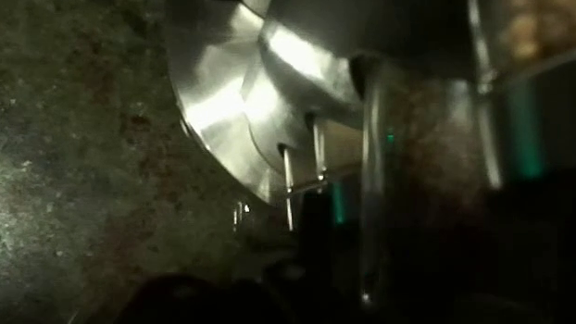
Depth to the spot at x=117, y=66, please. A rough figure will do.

Around 0.32 meters.

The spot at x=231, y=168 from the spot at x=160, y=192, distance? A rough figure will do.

Straight line: 0.04 meters.

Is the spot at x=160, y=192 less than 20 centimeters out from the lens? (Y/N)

N

